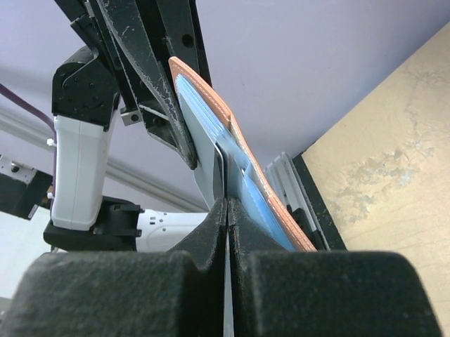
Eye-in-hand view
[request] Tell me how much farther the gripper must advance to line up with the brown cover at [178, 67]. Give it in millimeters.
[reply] about 63 millimetres
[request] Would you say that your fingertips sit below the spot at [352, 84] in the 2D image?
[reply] yes
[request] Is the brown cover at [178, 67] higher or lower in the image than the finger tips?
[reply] higher
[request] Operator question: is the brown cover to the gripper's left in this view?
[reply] yes
